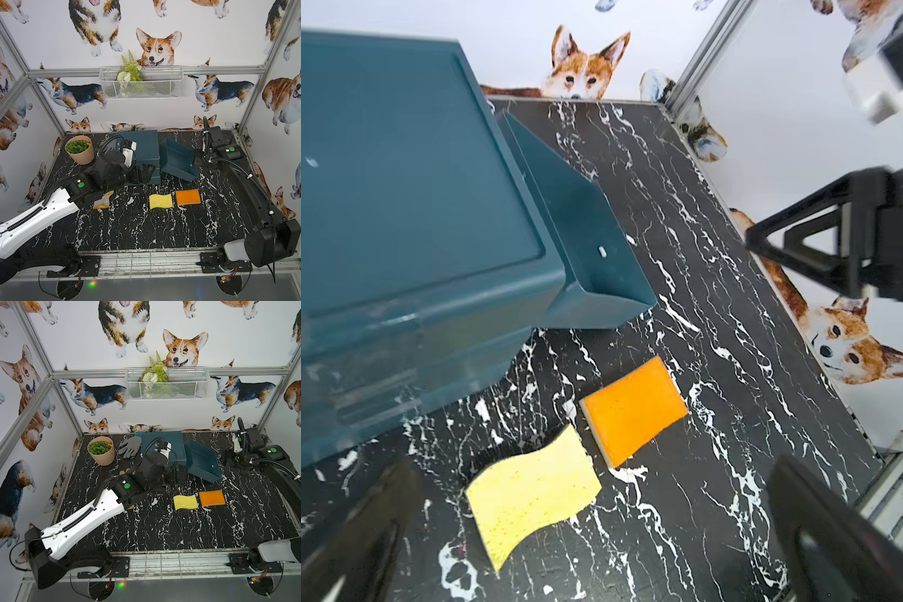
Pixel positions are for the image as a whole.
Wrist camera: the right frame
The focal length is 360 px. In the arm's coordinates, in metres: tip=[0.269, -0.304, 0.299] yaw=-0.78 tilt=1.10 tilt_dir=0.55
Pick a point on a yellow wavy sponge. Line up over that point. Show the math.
Yellow wavy sponge: at (533, 494)
Going straight down, the gripper lands at: (457, 507)
Offset right in the image ~ 0.061 m
Offset up in the image ~ 0.008 m
Image right, in the arm's axes = (cos(yaw), sin(yaw)) = (cos(-0.78), sin(-0.78)) = (0.711, -0.703)
Image up, in the arm's axes = (-sin(yaw), cos(yaw)) = (0.703, 0.711)
Move = offset right * image right + offset up * image up = 0.061 * (0.711, -0.703) + 0.008 * (0.703, 0.711) = (0.049, -0.037) m
New position = tip + move = (0.269, -0.304) + (0.049, -0.037) = (0.318, -0.341) m
Distance to move = sqrt(0.049**2 + (-0.037)**2) = 0.061 m
Lined up to begin with (within 0.02 m)? 0.061 >= 0.02, so no
